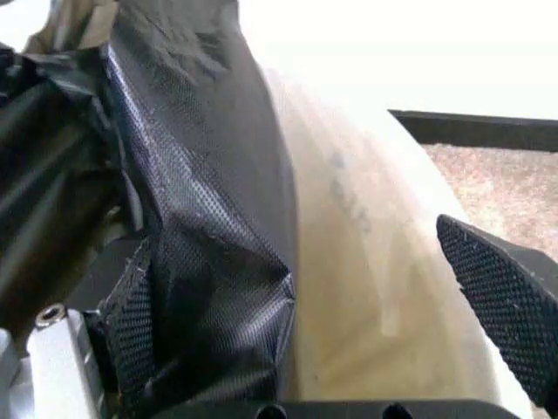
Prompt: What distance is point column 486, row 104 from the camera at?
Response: about 442 millimetres

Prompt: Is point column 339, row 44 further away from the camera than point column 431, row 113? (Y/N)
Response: N

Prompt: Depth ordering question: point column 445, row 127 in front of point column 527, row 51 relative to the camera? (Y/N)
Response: N

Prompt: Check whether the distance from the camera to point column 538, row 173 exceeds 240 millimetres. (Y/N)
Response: Y

